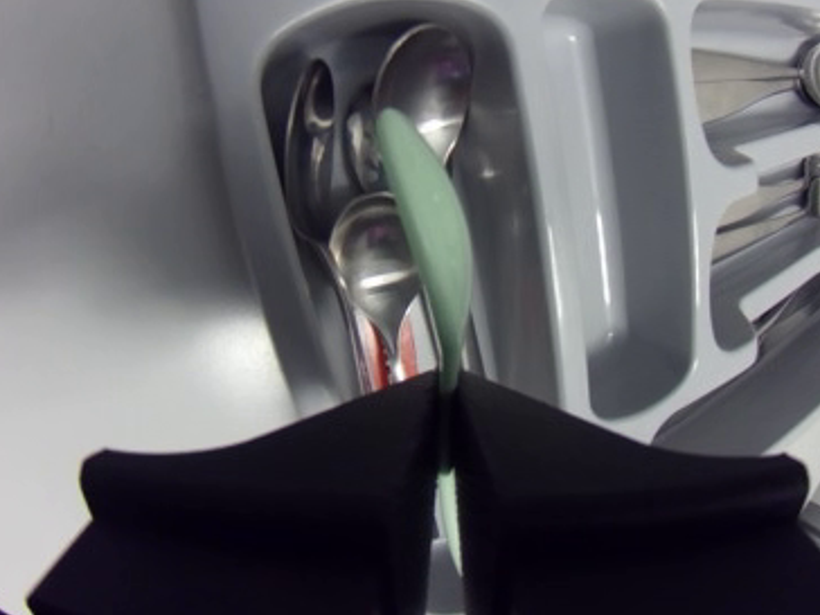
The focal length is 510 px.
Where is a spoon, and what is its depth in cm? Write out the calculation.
Location: (424, 73)
Edges: (373, 88), (456, 142)
Apparent size = sqrt((456 - 373)^2 + (142 - 88)^2) = 99 px
True size: about 2.4 cm
Distance from the camera = focal length * true size / apparent size = 510 * 2.4 / 99 = 12.4 cm
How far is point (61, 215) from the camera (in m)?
0.108
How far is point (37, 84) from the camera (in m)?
0.098
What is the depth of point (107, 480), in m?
0.036
